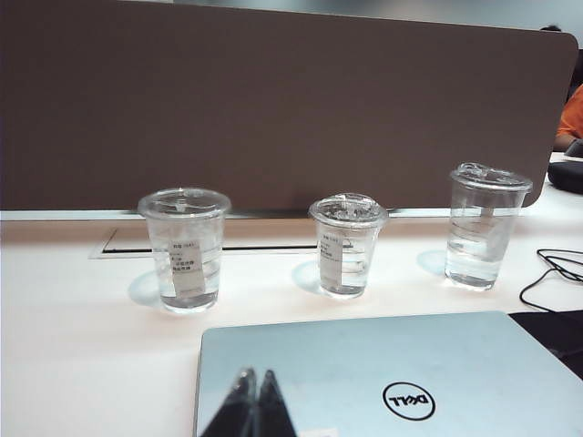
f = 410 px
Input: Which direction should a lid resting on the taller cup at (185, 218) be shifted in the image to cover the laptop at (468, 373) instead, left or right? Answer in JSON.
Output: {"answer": "right"}
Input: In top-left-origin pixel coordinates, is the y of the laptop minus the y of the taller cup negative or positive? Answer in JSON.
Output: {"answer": "positive"}
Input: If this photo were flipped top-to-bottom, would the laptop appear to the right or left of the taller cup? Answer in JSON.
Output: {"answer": "right"}
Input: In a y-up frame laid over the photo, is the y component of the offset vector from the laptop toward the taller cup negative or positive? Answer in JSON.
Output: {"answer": "positive"}
